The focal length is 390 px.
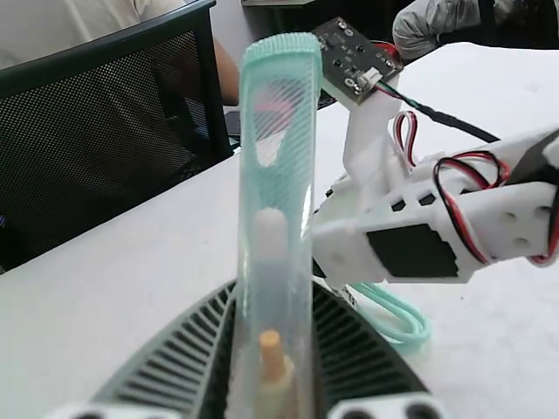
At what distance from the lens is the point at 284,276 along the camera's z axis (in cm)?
13.3

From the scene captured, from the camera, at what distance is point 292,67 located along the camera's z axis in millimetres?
139

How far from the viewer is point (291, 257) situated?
0.133 metres

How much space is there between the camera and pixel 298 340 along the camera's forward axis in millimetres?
131

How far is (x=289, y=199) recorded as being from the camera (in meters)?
0.135

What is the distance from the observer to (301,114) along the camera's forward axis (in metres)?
0.136
